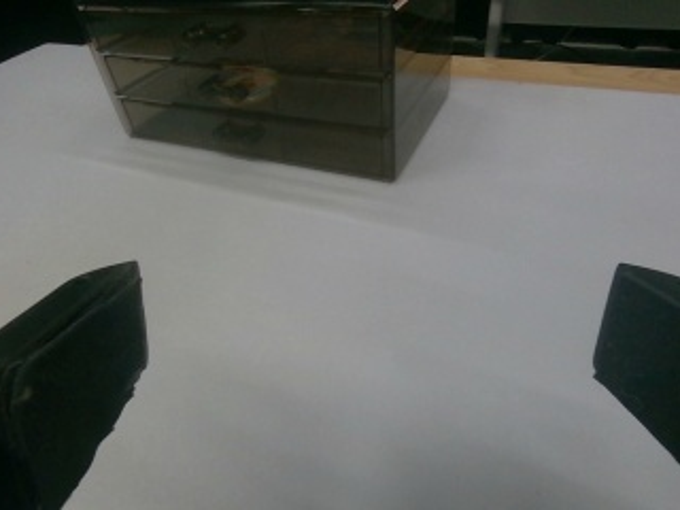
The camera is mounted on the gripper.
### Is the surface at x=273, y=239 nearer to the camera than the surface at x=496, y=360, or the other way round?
surface at x=496, y=360

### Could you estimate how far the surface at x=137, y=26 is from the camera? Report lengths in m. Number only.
0.300

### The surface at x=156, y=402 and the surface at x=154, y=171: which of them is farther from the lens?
surface at x=154, y=171

